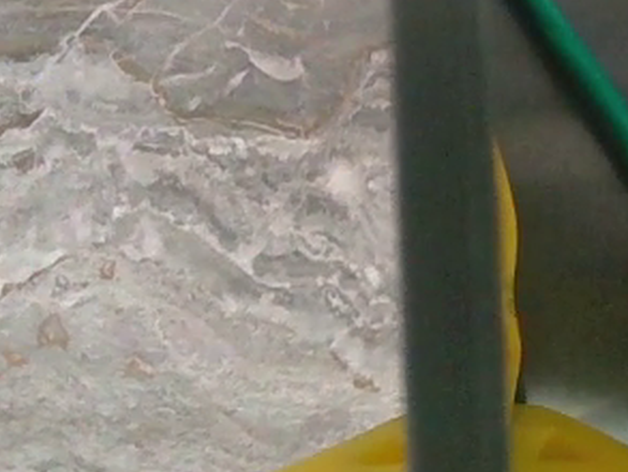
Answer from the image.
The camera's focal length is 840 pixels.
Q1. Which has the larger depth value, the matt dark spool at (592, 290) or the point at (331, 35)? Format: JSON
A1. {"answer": "point at (331, 35)"}

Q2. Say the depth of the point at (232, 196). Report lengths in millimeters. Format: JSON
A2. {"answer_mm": 396}

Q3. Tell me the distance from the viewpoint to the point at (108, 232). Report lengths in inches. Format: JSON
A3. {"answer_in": 15.9}

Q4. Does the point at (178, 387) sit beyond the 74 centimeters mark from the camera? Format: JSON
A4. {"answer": false}

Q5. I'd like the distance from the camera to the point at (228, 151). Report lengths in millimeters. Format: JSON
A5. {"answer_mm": 403}

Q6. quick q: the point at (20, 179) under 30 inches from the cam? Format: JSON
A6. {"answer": true}

